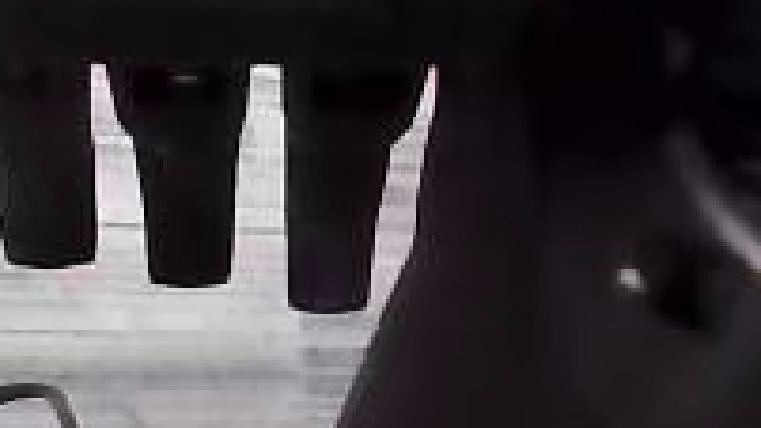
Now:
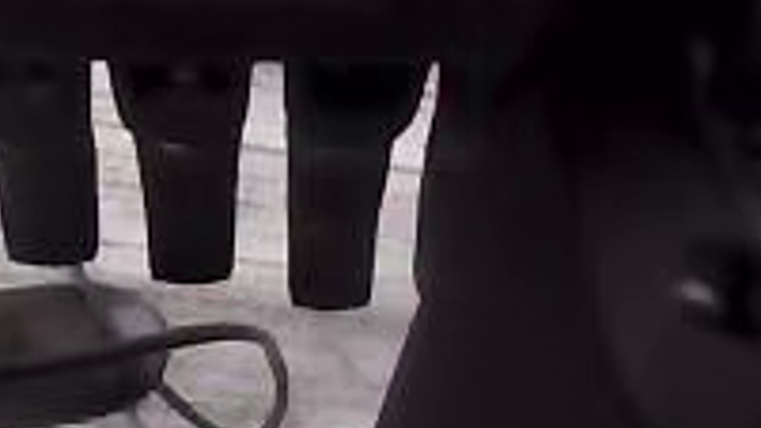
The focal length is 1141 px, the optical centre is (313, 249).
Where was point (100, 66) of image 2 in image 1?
on the gripper
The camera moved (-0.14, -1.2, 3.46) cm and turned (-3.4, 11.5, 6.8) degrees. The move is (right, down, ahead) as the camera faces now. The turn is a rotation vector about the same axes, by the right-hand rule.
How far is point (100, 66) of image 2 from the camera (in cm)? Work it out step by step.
In image 1: it moves with the camera, so can't triangulate
Estimated depth ≈ 6.4 cm
